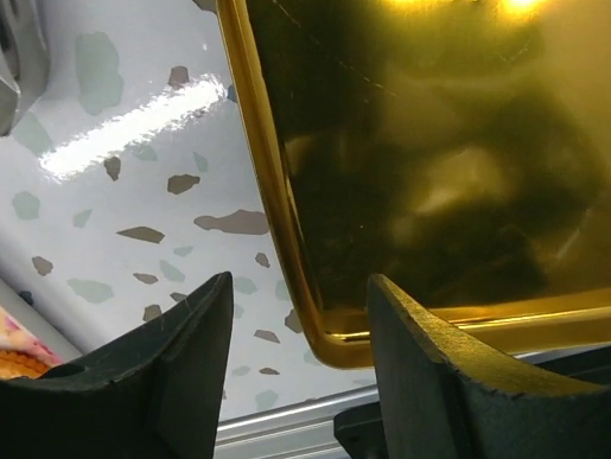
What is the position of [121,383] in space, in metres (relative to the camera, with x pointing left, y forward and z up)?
(0.025, 0.063, -0.021)

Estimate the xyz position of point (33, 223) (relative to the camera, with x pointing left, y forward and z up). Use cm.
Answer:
(10.8, 18.4, 0.2)

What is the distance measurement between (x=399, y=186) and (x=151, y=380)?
0.393 ft

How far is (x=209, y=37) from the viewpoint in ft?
0.458

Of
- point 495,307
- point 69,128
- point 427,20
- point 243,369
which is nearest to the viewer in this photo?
point 427,20

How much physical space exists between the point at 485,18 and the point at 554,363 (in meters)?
0.178

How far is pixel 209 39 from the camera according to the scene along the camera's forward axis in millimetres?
140

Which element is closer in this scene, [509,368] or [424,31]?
[509,368]

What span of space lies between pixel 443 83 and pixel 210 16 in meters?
0.073

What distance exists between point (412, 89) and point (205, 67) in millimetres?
65

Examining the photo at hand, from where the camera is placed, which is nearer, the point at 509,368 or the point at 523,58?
the point at 509,368

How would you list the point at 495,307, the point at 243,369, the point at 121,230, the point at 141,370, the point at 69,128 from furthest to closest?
the point at 243,369 > the point at 495,307 > the point at 121,230 > the point at 69,128 > the point at 141,370

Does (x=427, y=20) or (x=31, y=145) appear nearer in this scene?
(x=427, y=20)

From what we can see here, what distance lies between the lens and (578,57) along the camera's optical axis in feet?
0.459

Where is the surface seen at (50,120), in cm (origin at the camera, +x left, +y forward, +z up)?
(8.7, 15.7, 3.7)

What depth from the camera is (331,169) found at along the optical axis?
0.539 ft

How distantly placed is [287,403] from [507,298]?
0.428ft

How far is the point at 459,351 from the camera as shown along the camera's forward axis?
0.279 ft

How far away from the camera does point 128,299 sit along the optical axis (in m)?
0.210

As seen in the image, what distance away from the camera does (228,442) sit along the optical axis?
0.283 metres

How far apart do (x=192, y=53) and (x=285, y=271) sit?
8.4 cm

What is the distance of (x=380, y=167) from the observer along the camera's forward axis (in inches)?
6.45

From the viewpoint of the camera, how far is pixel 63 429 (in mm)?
49
